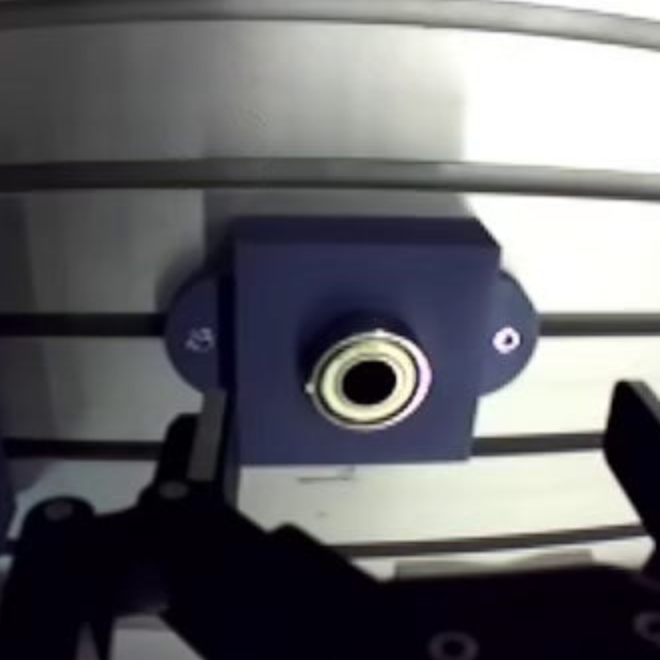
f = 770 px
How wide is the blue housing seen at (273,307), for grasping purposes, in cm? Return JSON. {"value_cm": 7.8}
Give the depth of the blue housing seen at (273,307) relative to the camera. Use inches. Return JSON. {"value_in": 8.5}
